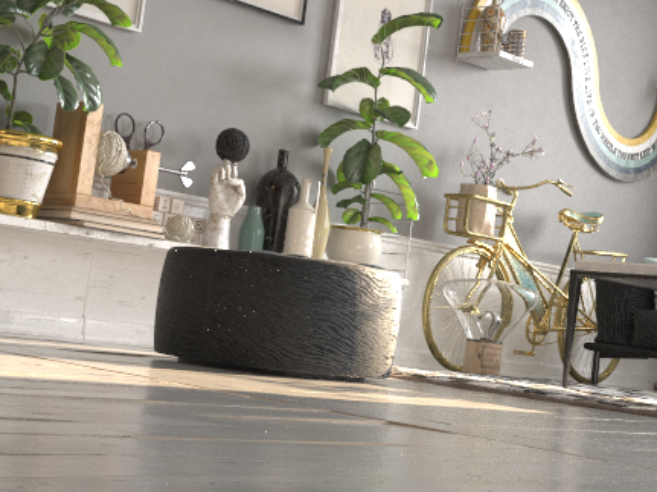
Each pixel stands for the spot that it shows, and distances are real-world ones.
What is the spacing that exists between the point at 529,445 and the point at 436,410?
2.50 feet

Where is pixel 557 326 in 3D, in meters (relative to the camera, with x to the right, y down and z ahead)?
(1.15, 0.41, 6.70)

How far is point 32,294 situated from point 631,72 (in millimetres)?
3879

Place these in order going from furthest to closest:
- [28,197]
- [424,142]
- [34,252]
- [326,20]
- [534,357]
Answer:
[534,357]
[424,142]
[326,20]
[34,252]
[28,197]

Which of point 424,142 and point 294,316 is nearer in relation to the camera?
point 294,316

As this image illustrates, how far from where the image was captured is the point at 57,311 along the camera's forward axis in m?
4.98

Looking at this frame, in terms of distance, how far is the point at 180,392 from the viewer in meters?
2.63

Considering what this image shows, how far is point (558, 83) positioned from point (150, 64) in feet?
8.42

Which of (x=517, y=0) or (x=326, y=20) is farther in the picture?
(x=517, y=0)

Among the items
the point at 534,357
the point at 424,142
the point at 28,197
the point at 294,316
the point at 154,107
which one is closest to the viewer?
the point at 294,316

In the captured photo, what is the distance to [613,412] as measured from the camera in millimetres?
3940

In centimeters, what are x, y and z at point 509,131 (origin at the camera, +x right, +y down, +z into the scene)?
(91, -57, 670)

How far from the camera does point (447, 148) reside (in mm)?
6384

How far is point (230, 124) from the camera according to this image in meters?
5.49

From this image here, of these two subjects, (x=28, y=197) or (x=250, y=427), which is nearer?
(x=250, y=427)

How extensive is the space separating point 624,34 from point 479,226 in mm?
1839

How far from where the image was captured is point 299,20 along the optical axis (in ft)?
18.6

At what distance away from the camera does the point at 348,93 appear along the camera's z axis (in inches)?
232

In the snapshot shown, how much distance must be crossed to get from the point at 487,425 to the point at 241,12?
3.23 meters

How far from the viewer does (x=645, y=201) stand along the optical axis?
7.56 m

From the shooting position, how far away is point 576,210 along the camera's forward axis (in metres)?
7.11

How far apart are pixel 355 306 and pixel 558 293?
11.1ft

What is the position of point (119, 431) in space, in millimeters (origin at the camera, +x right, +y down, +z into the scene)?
(-259, 232, 1718)
